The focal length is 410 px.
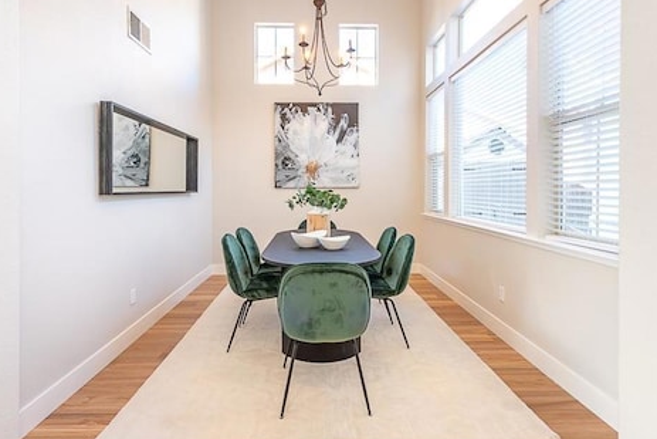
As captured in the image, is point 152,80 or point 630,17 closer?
point 630,17

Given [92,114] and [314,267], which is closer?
[314,267]

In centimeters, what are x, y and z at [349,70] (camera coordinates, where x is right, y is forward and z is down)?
(29, 552, -209)

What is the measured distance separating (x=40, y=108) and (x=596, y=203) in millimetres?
3042

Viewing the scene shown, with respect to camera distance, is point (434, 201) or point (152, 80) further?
point (434, 201)

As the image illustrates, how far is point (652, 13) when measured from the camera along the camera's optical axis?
135 cm

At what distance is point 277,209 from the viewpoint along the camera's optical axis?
5611 millimetres

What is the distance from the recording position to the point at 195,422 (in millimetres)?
2095

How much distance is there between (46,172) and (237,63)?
387cm

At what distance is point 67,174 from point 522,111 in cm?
312

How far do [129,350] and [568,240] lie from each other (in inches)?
122

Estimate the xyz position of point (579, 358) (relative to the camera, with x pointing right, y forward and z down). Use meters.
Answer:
(1.40, 2.36, 0.77)

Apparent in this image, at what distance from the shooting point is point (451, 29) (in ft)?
14.5

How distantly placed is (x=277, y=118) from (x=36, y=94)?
3.66m

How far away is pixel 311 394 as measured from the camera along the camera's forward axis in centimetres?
236

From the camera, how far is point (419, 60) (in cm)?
554

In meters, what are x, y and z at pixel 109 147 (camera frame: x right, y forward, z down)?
(-1.44, 2.63, -0.48)

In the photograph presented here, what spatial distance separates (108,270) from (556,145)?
3126 millimetres

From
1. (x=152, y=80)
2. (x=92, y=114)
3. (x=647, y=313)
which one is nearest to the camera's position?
(x=647, y=313)

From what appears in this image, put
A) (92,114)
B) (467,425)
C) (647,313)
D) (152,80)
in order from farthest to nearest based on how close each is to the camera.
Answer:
(152,80) → (92,114) → (467,425) → (647,313)

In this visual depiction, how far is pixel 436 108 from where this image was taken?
16.8 ft

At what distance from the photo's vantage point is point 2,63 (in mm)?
1380

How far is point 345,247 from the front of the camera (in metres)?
3.13
